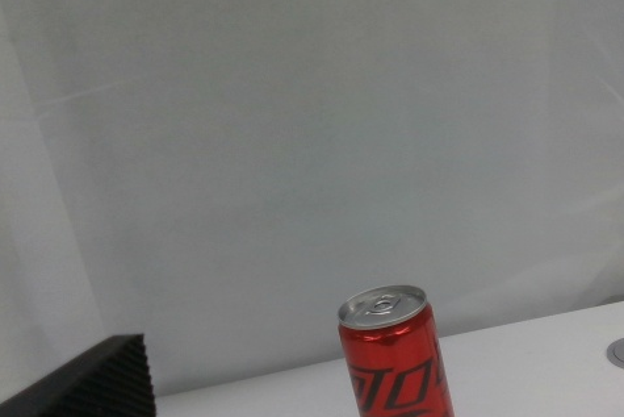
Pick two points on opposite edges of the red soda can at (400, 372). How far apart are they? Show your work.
Real size ≈ 5.0 cm
Opposite edges: (352, 383), (442, 364)
Size in pixels = √((442 − 352)² + (383 − 364)²) = 92 px
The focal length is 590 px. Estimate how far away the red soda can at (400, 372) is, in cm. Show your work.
Depth = focal length × real size ÷ size in pixels = 590 × 5.0 ÷ 92 = 32.1 cm
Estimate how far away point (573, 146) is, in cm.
58.6
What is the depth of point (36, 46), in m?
0.52
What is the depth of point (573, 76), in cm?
56.7
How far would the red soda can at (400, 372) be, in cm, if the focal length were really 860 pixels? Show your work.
Depth = focal length × real size ÷ size in pixels = 860 × 5.0 ÷ 92 = 46.7 cm
